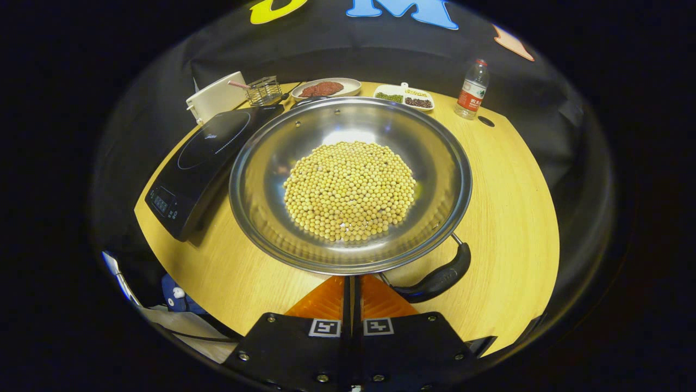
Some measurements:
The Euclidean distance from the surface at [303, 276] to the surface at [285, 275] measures 0.02 m.
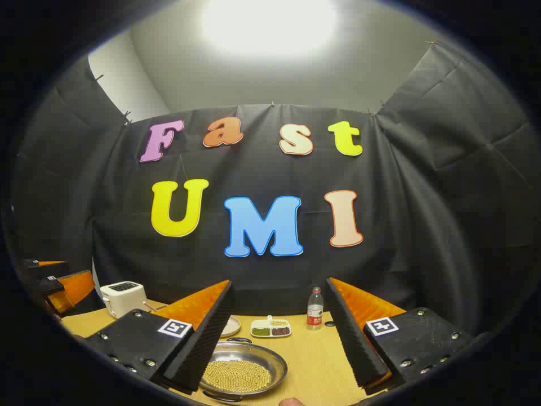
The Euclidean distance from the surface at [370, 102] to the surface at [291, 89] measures 1.11 m.
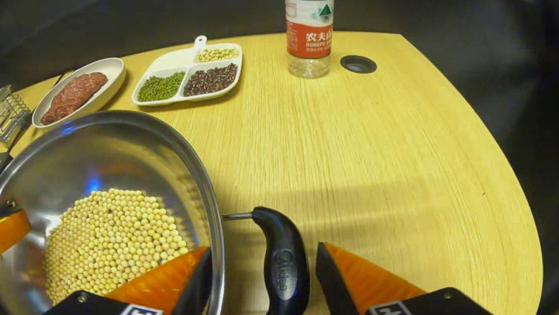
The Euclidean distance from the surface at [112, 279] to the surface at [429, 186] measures 0.29 m.
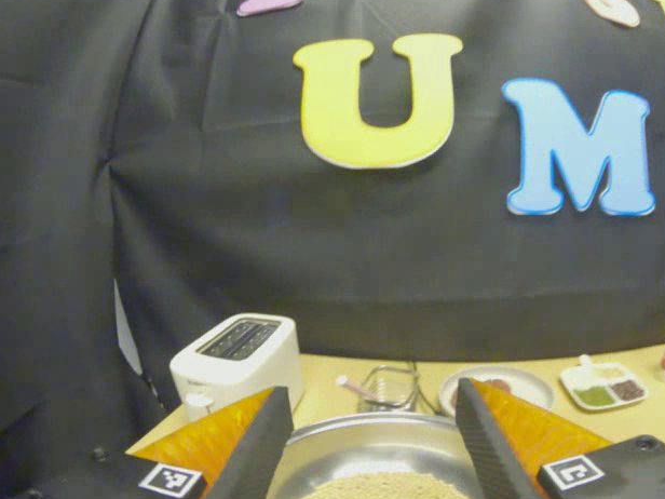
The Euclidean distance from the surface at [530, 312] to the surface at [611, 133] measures 0.47 m.
